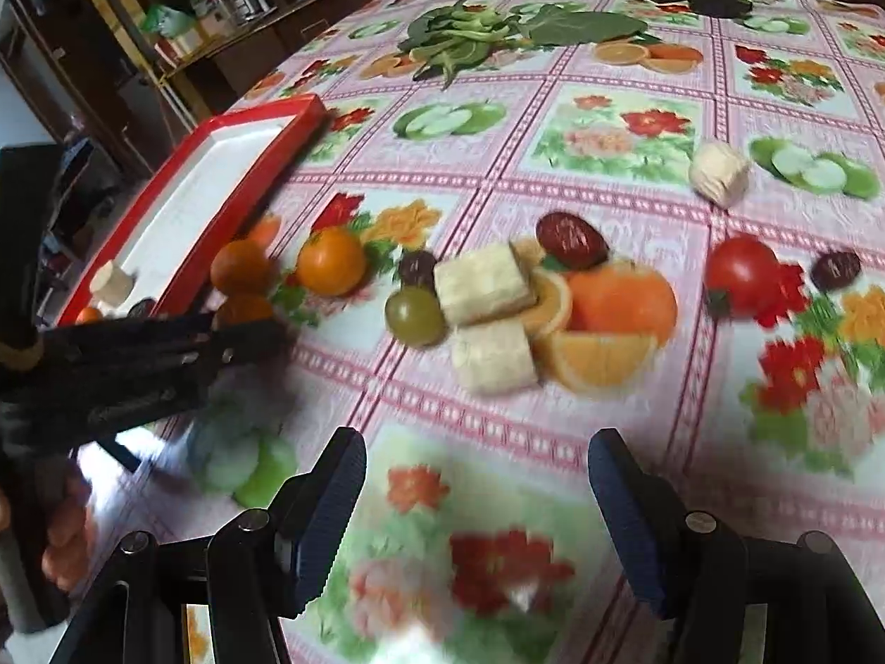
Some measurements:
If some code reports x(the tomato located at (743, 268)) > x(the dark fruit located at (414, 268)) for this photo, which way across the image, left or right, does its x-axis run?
Right

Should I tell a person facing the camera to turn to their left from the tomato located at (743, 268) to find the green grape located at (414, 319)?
No

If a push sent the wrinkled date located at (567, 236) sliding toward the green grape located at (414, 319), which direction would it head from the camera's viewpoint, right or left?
Left

